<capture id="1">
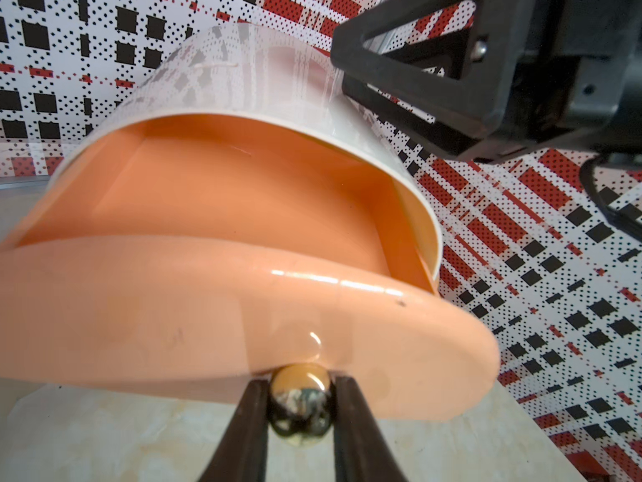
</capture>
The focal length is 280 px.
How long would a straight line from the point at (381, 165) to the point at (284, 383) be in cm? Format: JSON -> {"result_cm": 9.1}
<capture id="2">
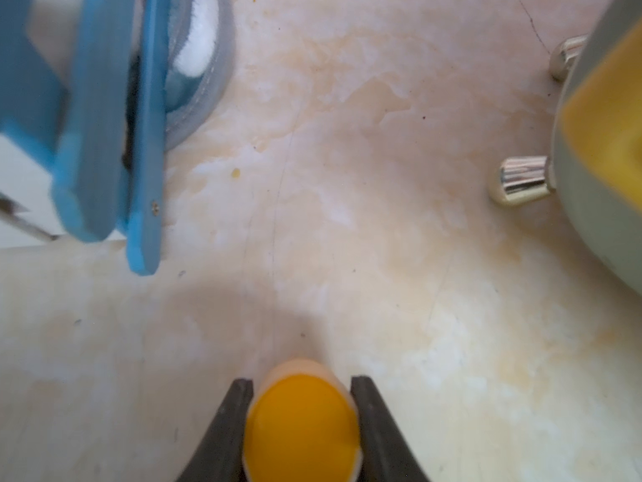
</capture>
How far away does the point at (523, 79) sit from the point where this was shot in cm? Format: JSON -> {"result_cm": 21.0}
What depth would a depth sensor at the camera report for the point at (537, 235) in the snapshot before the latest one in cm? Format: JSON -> {"result_cm": 46.3}
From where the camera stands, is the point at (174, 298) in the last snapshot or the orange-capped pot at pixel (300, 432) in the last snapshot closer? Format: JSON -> {"result": "orange-capped pot at pixel (300, 432) in the last snapshot"}
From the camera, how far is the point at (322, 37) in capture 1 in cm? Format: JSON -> {"result_cm": 47.0}
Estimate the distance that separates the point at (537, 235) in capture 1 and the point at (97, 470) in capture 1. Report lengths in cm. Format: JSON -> {"result_cm": 58.7}
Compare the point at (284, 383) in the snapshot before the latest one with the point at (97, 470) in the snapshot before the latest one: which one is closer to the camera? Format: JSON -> {"result": "point at (284, 383) in the snapshot before the latest one"}
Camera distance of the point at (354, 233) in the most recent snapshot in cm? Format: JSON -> {"result_cm": 14.3}
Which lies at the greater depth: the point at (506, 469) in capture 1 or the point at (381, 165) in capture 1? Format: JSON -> {"result": "point at (506, 469) in capture 1"}
